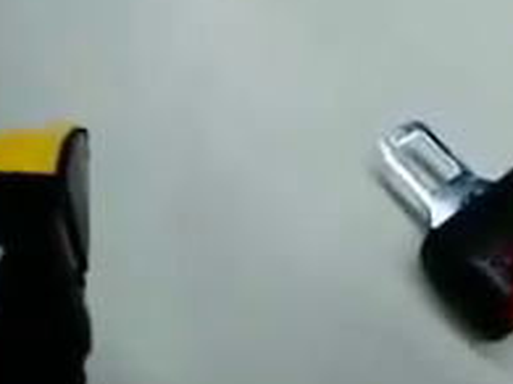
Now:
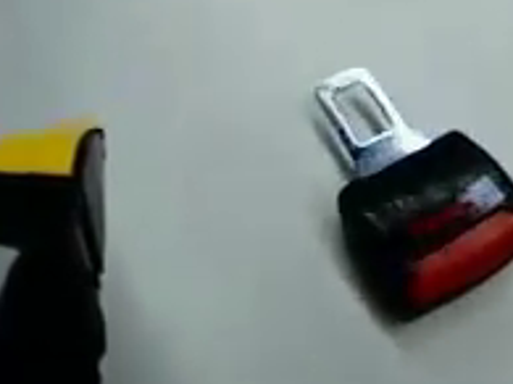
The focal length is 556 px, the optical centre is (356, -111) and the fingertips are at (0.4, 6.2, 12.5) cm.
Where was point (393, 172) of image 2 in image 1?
[471, 209]
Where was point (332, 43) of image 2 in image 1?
[373, 98]
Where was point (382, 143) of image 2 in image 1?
[452, 185]
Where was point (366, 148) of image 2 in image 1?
[437, 191]
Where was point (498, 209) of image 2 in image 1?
out of view
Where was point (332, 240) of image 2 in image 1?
[413, 275]
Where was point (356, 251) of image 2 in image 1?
[440, 282]
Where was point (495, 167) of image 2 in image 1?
out of view
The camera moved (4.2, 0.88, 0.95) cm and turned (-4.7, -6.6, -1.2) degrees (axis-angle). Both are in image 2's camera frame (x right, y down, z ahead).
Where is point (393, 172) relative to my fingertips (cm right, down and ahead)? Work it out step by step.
In image 1: (471, 209)
Lens distortion: too large to triangulate
Depth ≈ 14.8 cm
Right of the camera ≈ 1.1 cm
Down from the camera ≈ 8.3 cm
From the fingertips = (right, down, depth) - fingertips = (1.1, 8.3, 14.8) - (0.4, 6.2, 12.5) = (0.7, 2.1, 2.3) cm
Would closing now pinch that exact spot? no
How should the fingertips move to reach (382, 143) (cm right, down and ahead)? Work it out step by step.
In image 1: (452, 185)
Lens distortion: significant, but it mostly cancels in the depth
Without the rotation = (452, 185) rotated by (4.7, 6.6, 1.2) degrees = (509, 138)
Shift in x = 509 - 382 = 127 px
Pixels from centre = 509 - 356 = 153 px
Depth = (focal length × move right - pixels from centre × move ahead) / shift = (556 × 4.2 - 153 × 0.95) / 127 = (2335.2 - 145.35) / 127 = 2189.85 / 127 = 17.2 cm
Right of the camera ≈ 0.9 cm
Down from the camera ≈ 8.5 cm
From the fingertips = (right, down, depth) - fingertips = (0.9, 8.5, 17.2) - (0.4, 6.2, 12.5) = (0.5, 2.3, 4.7) cm
Would closing now pinch that exact spot? no
